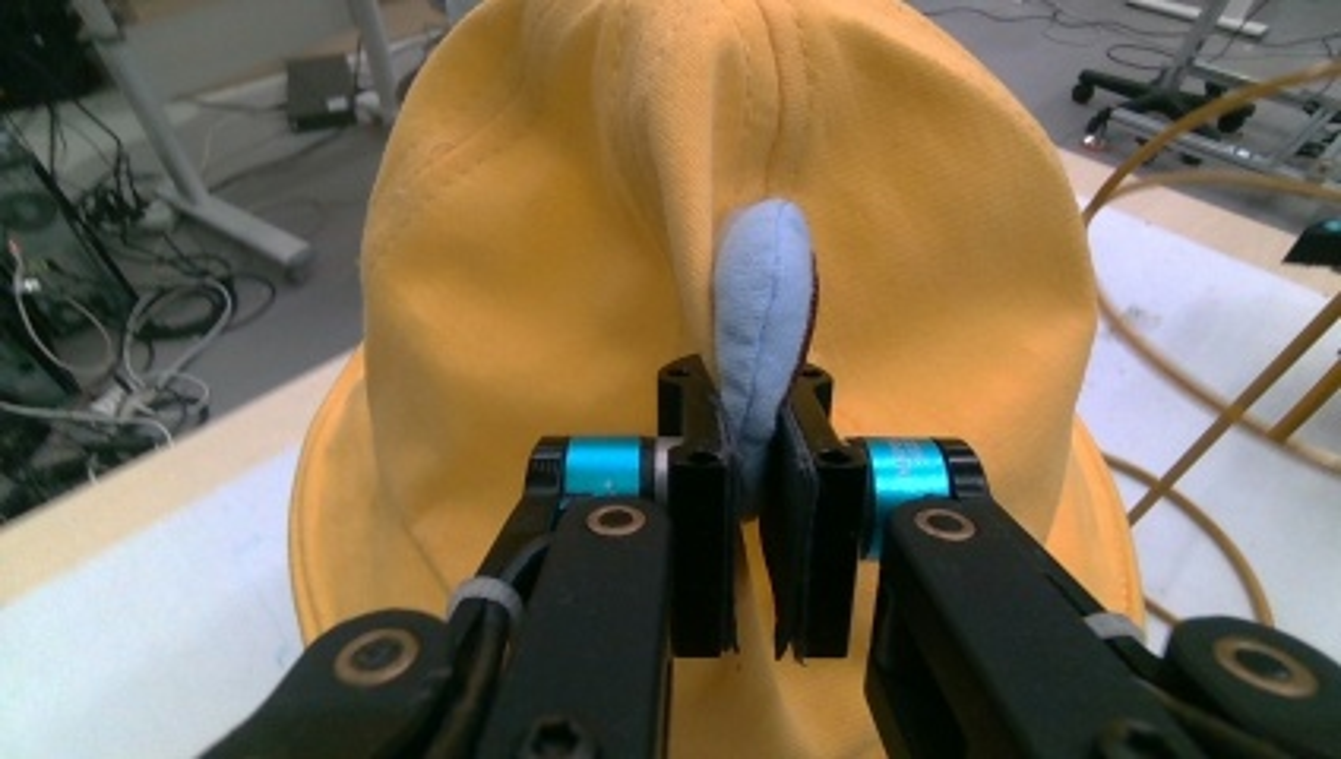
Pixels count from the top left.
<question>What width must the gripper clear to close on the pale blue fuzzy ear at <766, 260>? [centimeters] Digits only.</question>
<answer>1.3</answer>
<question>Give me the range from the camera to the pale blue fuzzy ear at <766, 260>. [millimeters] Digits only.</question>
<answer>101</answer>
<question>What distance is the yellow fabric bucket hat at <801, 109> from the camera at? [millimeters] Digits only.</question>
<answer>133</answer>
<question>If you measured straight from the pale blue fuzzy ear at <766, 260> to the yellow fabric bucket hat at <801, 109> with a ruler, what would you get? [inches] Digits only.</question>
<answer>1.9</answer>
